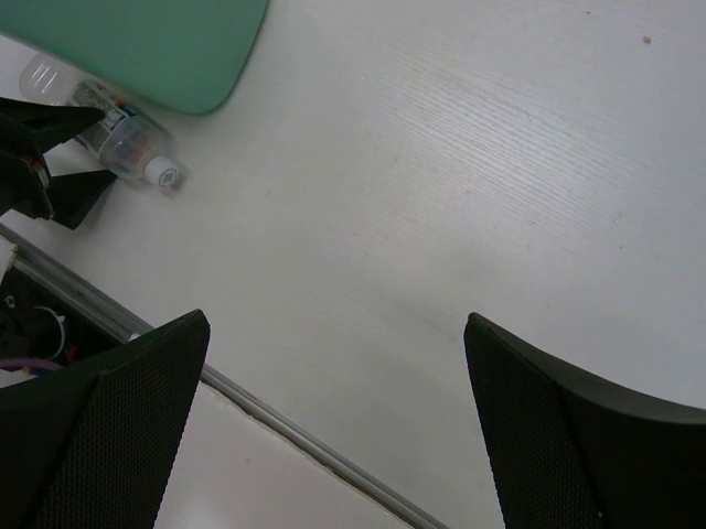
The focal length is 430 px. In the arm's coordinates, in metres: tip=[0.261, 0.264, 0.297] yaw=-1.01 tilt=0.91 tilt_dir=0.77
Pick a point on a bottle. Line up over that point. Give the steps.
Bottle: pixel (127, 138)
Where the gripper would land: (422, 286)
Error right in the picture ≈ -0.294 m
Error up in the picture ≈ 0.149 m
Picture right, in the arm's axes = (cos(yaw), sin(yaw)) = (cos(-1.01), sin(-1.01)) = (0.532, -0.847)
Picture up, in the arm's axes = (-sin(yaw), cos(yaw)) = (0.847, 0.532)
Move = error right * picture right + error up * picture up = -0.294 * (0.532, -0.847) + 0.149 * (0.847, 0.532) = (-0.030, 0.328) m
New position = tip + move = (0.261, 0.264) + (-0.030, 0.328) = (0.231, 0.592) m
Length of the move = sqrt((-0.030)^2 + 0.328^2) = 0.329 m
Lined up already (within 0.02 m)? 0.329 >= 0.02, so no
